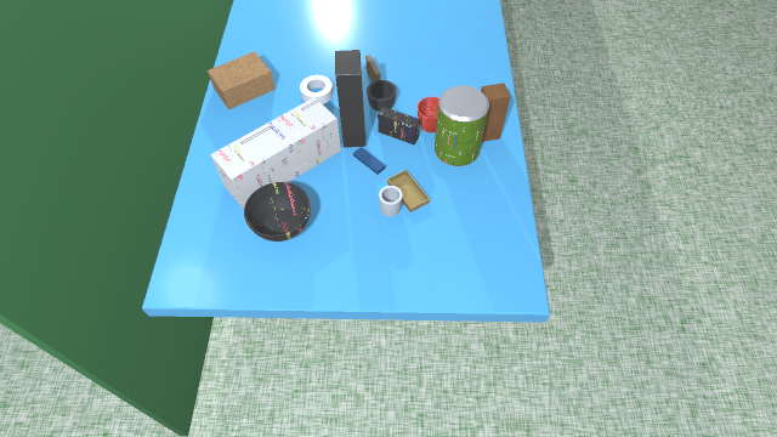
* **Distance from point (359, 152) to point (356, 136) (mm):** 26
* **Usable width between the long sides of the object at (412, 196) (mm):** 32
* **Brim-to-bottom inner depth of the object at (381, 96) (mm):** 25
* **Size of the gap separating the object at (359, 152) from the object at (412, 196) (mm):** 21
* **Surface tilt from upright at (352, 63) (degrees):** 90
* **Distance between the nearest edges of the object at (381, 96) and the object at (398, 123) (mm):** 29
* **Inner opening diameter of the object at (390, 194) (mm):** 26
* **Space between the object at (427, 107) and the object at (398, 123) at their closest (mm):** 11
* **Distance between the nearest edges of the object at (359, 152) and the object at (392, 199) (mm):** 52
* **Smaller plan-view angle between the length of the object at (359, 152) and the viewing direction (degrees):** 45
